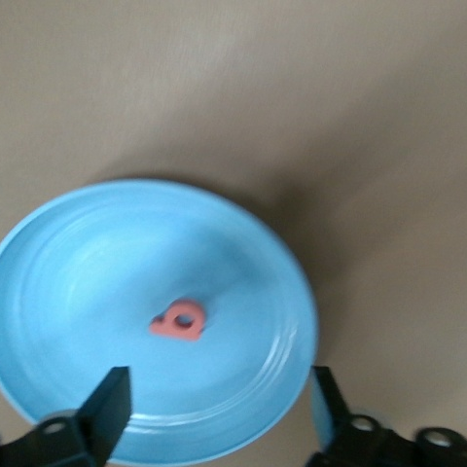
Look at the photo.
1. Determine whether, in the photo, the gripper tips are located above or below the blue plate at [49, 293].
Below
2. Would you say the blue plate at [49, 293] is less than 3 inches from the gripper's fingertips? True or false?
False
